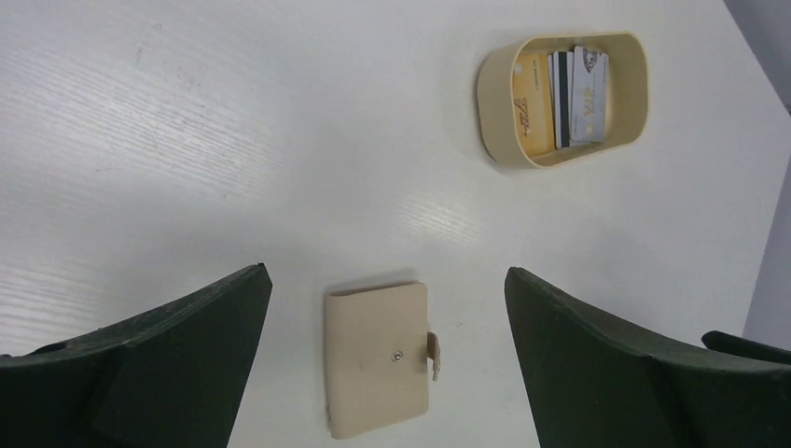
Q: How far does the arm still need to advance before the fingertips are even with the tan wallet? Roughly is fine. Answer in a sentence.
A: The tan wallet lies ahead of the gripper tips, along the gripper axis, by 0.04 meters.
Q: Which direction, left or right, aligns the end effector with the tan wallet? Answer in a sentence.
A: To line up with the tan wallet, the gripper must shift left.
